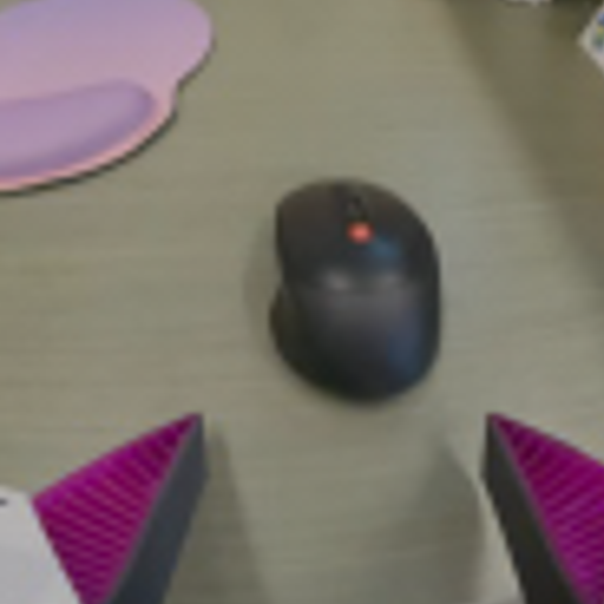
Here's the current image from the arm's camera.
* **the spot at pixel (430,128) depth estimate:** 0.320m
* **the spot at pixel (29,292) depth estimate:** 0.249m
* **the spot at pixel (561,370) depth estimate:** 0.230m
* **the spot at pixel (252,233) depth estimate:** 0.273m
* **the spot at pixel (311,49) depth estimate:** 0.366m
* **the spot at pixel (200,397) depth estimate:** 0.225m
